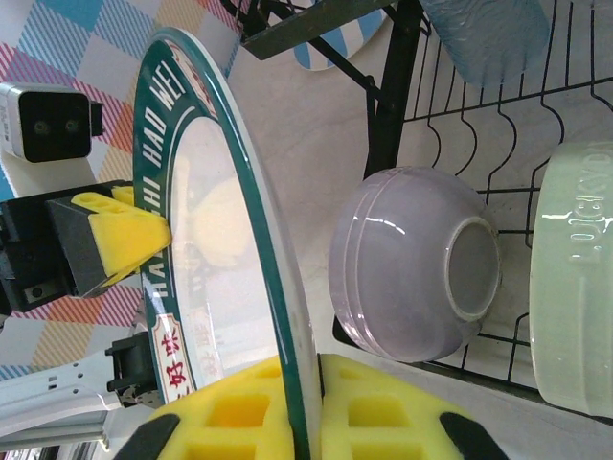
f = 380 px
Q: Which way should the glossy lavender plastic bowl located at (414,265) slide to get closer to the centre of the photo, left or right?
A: Left
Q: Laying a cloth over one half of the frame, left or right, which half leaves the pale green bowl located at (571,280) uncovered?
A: Left
